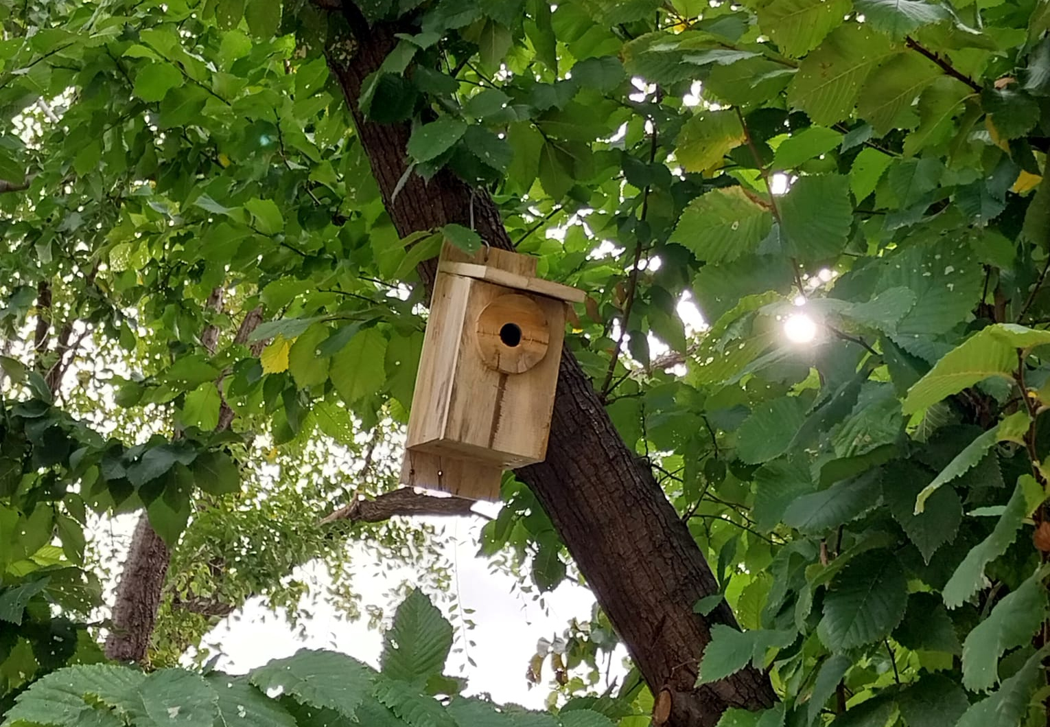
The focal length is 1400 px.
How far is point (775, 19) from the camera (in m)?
1.239
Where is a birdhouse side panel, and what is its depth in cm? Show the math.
Location: (505, 394)
Edges: (493, 459), (518, 291)
Span in the image = √((518 - 493)² + (459 - 291)²) = 170 px
Real span ≈ 20.6 cm
Depth = focal length · real span / span in the image = 1400 · 20.6 / 170 = 169.6 cm
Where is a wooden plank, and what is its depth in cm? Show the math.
Location: (513, 281)
Edges: (440, 263), (585, 296)
Span in the image = √((585 - 440)² + (296 - 263)²) = 149 px
Real span ≈ 18.3 cm
Depth = focal length · real span / span in the image = 1400 · 18.3 / 149 = 171.9 cm
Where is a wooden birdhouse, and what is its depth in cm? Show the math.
Location: (485, 373)
Edges: (458, 495), (512, 253)
Span in the image = √((512 - 458)² + (495 - 253)²) = 248 px
Real span ≈ 30.3 cm
Depth = focal length · real span / span in the image = 1400 · 30.3 / 248 = 171.0 cm
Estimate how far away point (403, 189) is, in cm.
182.8
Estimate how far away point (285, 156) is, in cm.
215.4
